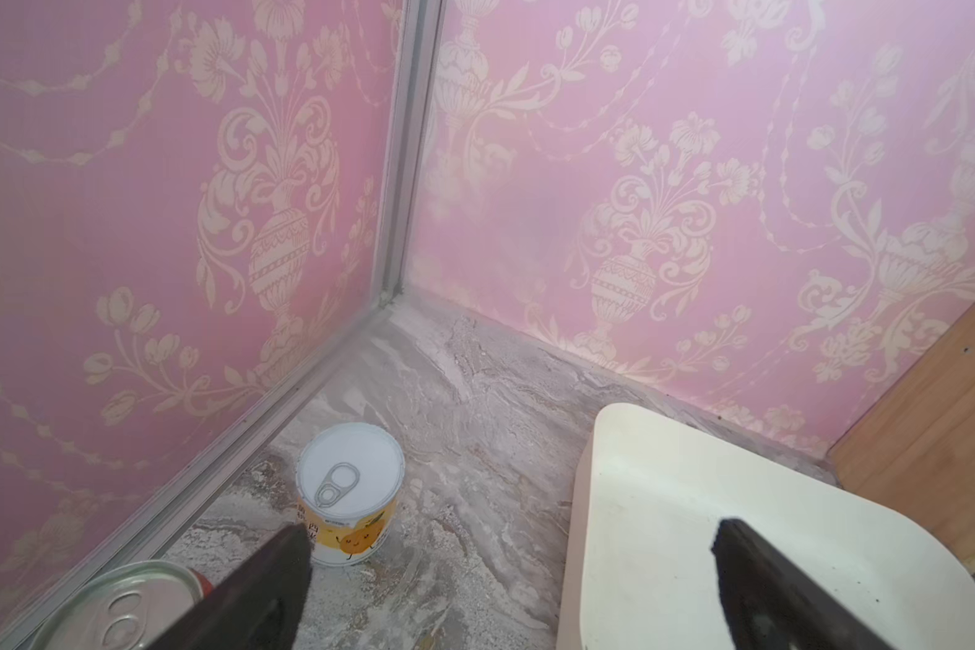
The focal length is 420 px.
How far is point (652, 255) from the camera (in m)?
0.535
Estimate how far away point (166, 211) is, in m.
0.274
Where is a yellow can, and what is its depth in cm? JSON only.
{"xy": [352, 462], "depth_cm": 31.0}
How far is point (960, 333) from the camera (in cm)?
46.6
